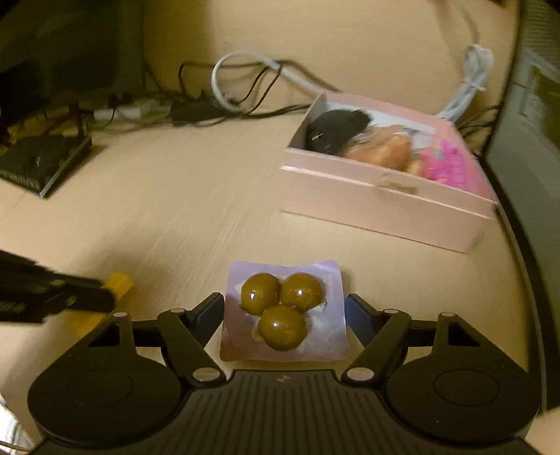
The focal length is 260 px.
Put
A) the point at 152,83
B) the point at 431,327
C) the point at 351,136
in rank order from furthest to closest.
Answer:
the point at 152,83 → the point at 351,136 → the point at 431,327

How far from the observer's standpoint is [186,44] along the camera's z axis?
372 millimetres

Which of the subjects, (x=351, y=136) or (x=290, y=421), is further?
(x=351, y=136)

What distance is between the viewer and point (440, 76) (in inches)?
11.67

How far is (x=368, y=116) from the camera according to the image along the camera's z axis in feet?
0.837

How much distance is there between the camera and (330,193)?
222 mm

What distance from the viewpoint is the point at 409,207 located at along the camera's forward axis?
205 millimetres

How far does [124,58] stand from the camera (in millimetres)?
284

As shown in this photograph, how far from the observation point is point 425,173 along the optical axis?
236 millimetres

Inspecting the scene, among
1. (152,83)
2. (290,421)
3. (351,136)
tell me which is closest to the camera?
(290,421)

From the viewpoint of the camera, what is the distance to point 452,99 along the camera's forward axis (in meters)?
0.297

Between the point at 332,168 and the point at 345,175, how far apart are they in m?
0.012

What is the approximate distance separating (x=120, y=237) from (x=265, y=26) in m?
0.382

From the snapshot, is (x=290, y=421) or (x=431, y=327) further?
(x=431, y=327)

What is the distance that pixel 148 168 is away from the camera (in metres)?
0.314

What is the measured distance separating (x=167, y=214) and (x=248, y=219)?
0.087m

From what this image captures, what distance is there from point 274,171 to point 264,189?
0.034 meters

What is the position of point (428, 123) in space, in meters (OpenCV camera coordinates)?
(0.209, -0.163, 0.304)

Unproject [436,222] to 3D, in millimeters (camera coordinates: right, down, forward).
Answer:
(139, -15, 206)

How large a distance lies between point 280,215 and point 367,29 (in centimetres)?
32.1

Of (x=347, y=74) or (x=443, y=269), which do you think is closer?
(x=443, y=269)

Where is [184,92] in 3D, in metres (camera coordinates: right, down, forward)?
(-0.187, -0.289, 0.439)

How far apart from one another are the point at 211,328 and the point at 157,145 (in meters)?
0.341
